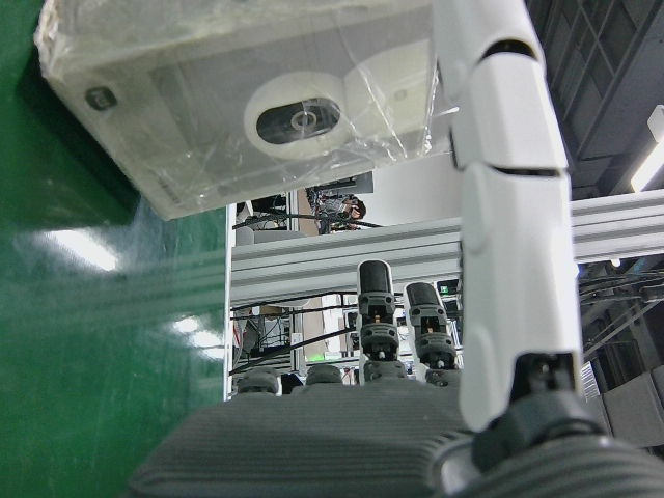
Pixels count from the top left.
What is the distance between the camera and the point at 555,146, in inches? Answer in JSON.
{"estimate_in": 3.5}
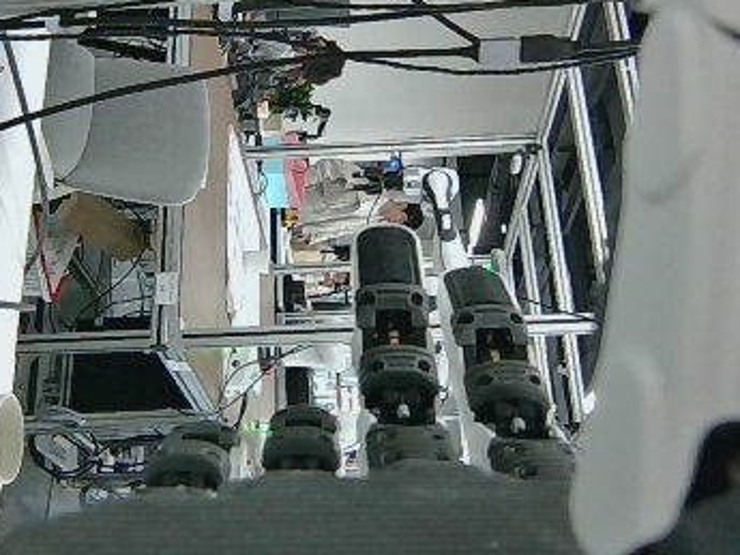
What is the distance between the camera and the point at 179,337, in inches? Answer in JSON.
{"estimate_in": 91.0}
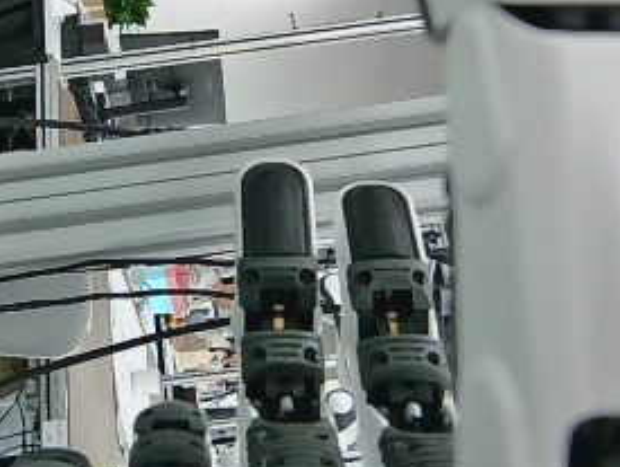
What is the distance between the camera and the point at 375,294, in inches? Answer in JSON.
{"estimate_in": 9.9}
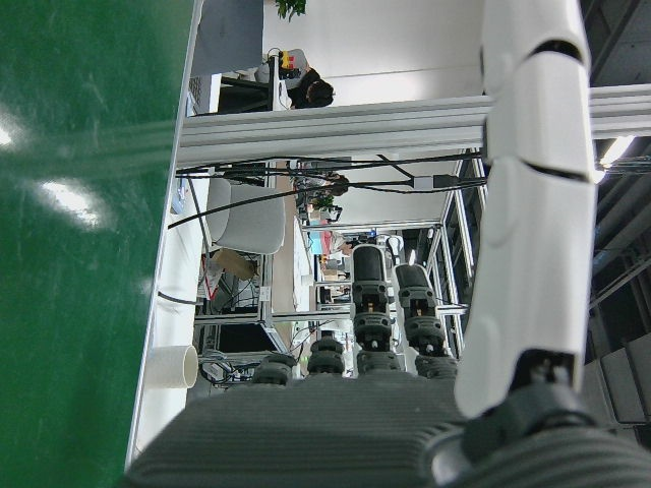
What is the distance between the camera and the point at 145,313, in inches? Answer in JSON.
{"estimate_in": 13.5}
